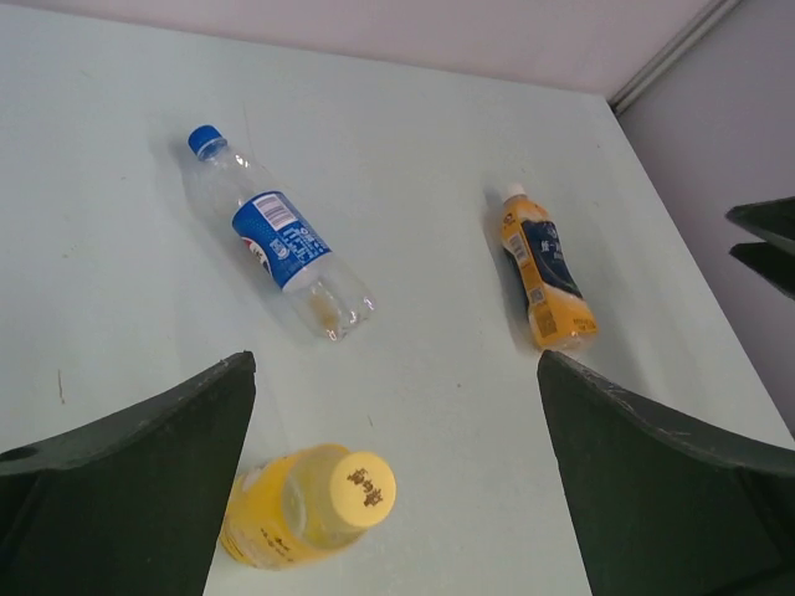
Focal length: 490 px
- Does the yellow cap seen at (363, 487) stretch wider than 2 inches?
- no
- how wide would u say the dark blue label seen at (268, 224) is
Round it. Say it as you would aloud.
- two inches
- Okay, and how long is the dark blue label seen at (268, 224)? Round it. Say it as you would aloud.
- three inches
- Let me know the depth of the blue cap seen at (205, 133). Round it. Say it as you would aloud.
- eighteen inches
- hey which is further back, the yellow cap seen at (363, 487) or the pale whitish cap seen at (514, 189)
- the pale whitish cap
